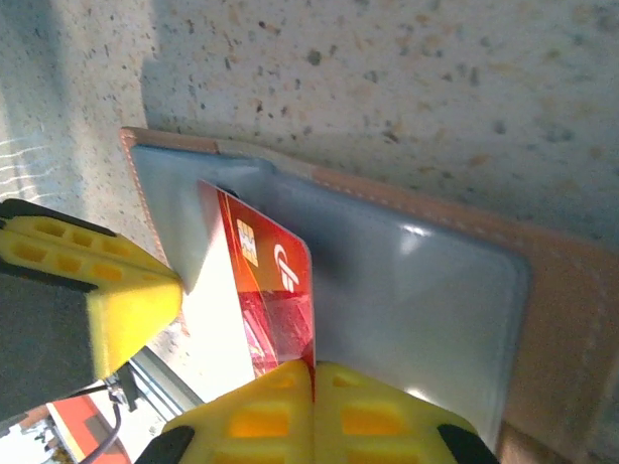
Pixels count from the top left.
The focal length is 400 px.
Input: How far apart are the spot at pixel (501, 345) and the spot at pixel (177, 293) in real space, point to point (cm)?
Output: About 11.5 cm, straight-line.
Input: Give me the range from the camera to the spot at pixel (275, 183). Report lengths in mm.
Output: I'd estimate 107 mm.
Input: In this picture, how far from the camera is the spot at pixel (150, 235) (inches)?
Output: 7.4 in, roughly.
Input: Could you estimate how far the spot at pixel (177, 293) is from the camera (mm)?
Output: It's about 151 mm away.
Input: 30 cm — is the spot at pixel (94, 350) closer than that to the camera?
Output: Yes
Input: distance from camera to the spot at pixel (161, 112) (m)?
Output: It's 0.137 m away.
